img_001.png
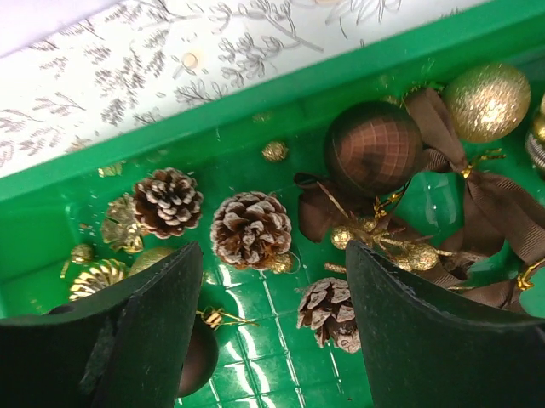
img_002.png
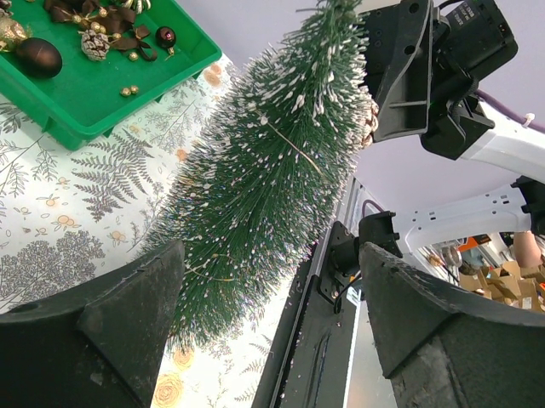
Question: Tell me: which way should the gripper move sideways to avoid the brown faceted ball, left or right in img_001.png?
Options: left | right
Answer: left

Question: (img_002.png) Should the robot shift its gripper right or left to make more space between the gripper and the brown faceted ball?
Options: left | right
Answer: right

